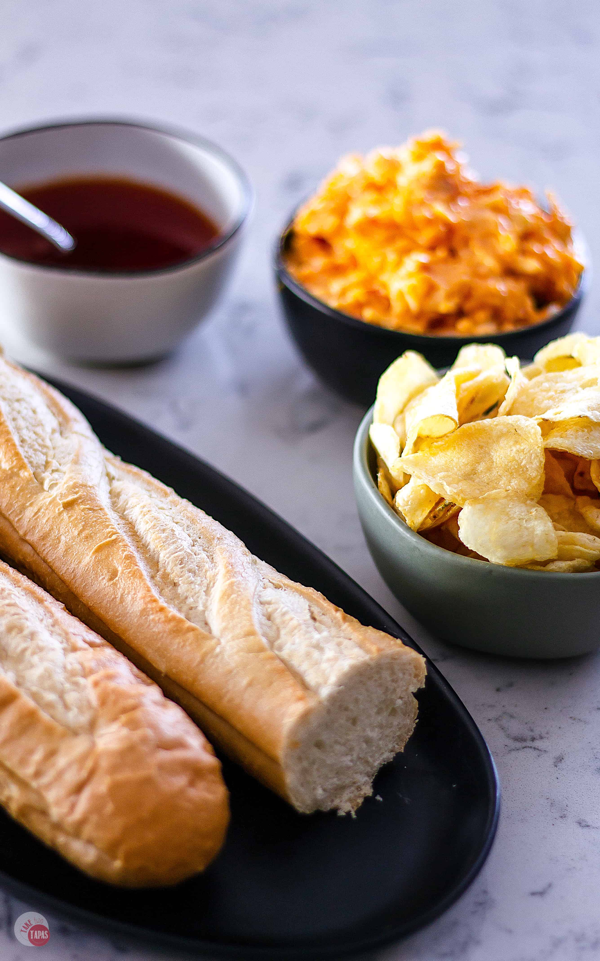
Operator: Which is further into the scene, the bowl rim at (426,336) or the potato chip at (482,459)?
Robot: The bowl rim.
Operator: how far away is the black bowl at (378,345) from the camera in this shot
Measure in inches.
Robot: Approx. 22 in.
